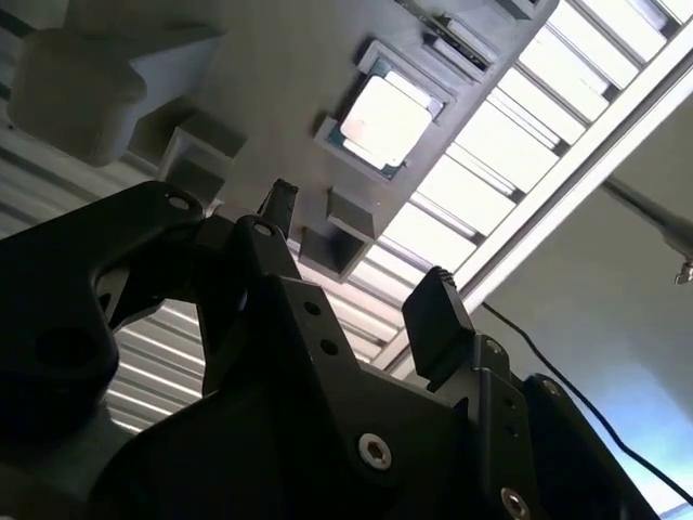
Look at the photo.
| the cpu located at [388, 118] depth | 9.5 inches |
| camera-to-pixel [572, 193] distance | 11.4 inches |
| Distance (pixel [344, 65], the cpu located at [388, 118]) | 1.5 inches |
